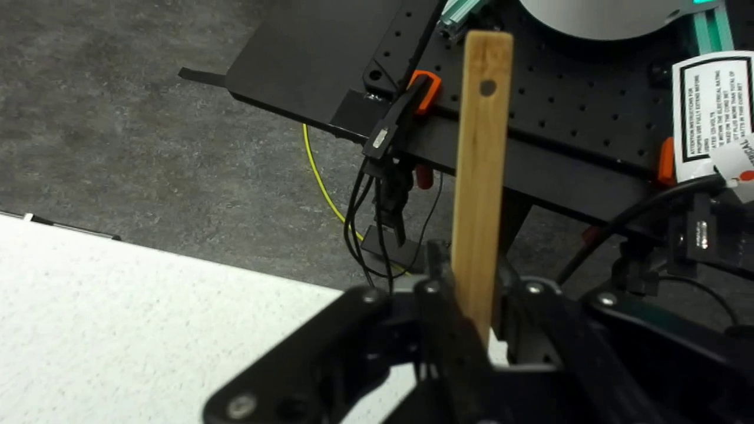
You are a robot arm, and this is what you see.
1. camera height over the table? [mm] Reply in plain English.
The lens's height over the table is 287mm.
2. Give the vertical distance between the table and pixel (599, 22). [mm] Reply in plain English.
Measured up from the table, pixel (599, 22) is at 0mm.
